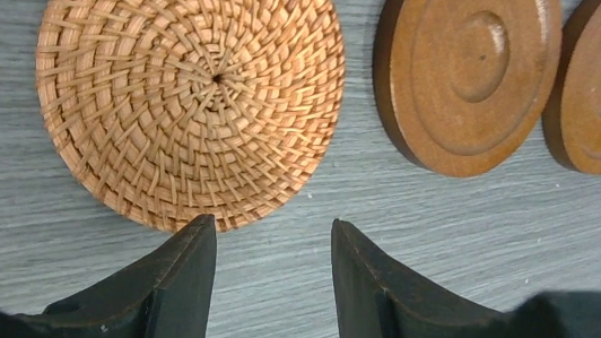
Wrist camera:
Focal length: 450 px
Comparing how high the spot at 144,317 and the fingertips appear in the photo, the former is lower.
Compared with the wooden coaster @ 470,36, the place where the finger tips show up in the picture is lower.
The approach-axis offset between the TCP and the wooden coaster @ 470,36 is 92 millimetres.
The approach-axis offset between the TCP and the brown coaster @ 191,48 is 40 millimetres.
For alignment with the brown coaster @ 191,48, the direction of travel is left.
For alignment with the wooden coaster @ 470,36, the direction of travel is right.
